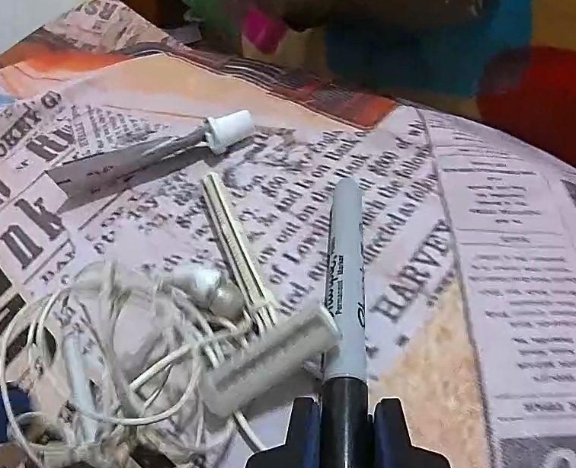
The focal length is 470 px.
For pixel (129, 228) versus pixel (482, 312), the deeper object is pixel (129, 228).
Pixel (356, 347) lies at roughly 13 cm from the camera.
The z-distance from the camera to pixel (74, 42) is 52 cm.
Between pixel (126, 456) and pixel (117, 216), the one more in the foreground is pixel (126, 456).
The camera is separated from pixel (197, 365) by 14 cm.
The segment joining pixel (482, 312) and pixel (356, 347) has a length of 5 cm.
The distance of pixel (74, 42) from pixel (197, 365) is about 53 cm.
